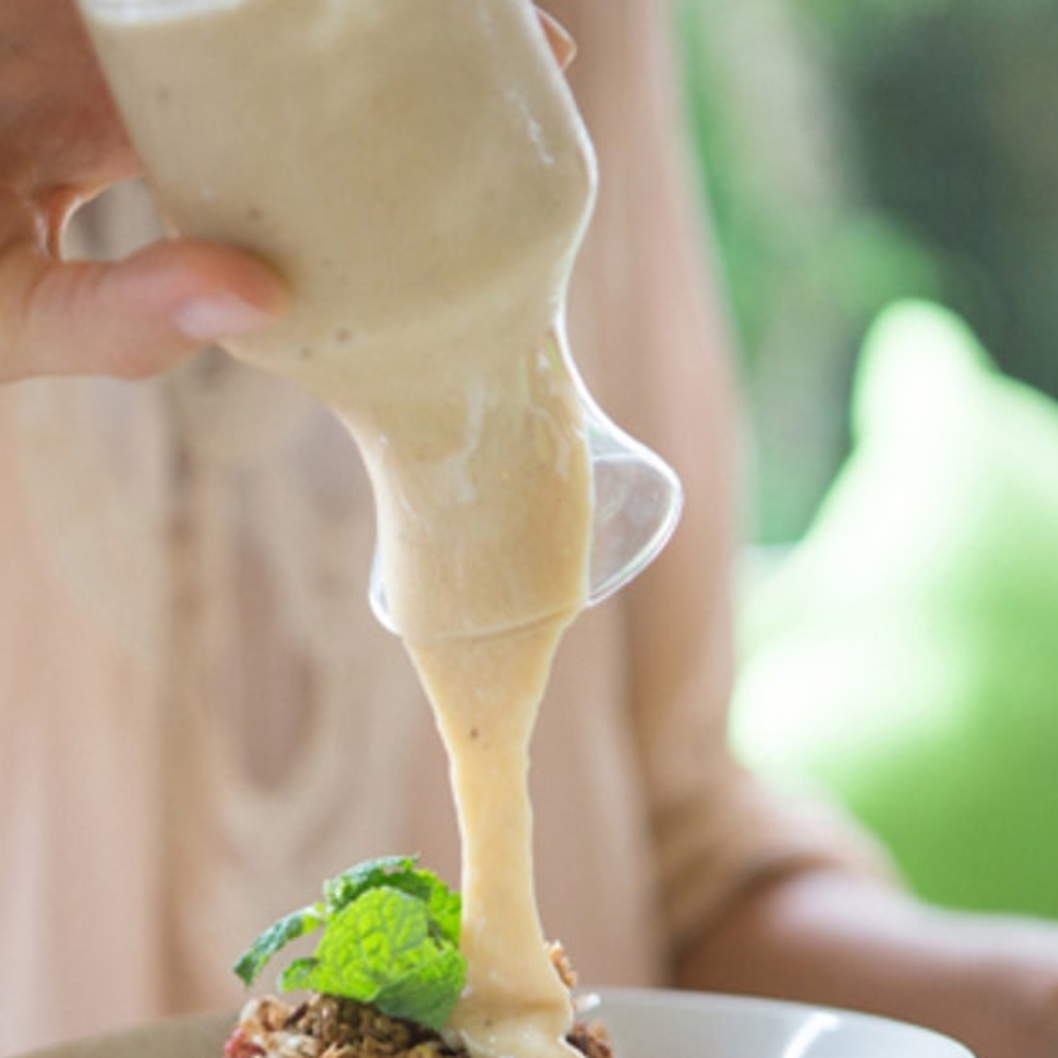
Compute the depth of the surface at 186,290 in camera coordinates. Reply in plain English.
=> Looks like 51.3 centimeters.
Need depth of the mint sprig near 374,941 from the camera. Reply in plain English.
=> 56.8 centimeters, roughly.
distance from camera to the surface at 84,530? Reply in plain English.
=> Depth: 85.0 centimeters.
what depth is the surface at 225,244 at
Reply in plain English.
=> Somewhere near 52.4 centimeters.
What's the depth of the surface at 443,1006 in this frame? Reply in plain English.
=> I'd estimate 57.0 centimeters.
